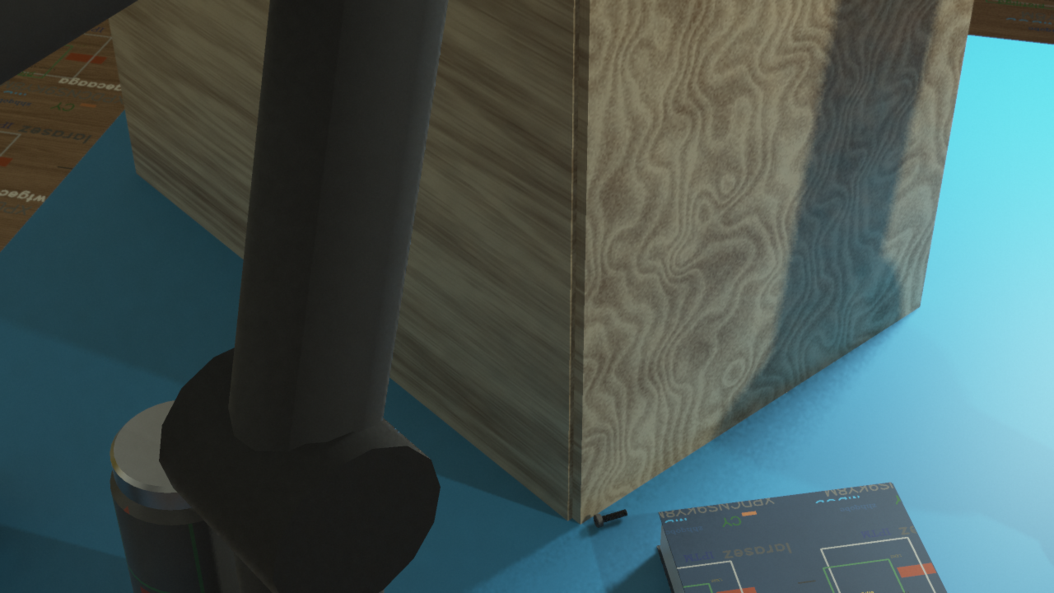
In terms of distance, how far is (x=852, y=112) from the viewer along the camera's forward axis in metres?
0.914

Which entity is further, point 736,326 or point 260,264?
point 736,326

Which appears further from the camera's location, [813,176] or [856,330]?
[856,330]

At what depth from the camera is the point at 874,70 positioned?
909 millimetres

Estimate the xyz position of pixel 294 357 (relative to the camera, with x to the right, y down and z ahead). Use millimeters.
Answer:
(-87, 23, 620)

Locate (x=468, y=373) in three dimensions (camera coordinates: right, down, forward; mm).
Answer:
(-34, 44, 947)

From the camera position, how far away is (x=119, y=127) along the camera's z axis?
1.265 metres

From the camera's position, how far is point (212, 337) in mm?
1060

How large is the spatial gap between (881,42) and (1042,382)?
0.258 m

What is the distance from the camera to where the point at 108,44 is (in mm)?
3124

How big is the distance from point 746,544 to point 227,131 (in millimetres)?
433

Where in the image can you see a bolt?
(608,517)

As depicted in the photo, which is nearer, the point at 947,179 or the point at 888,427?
the point at 888,427

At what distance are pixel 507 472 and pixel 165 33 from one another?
372 millimetres

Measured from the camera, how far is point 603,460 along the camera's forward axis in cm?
91.1

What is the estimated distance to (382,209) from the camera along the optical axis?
59.7cm

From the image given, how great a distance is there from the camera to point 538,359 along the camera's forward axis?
2.886ft

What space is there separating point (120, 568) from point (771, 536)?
0.353 meters
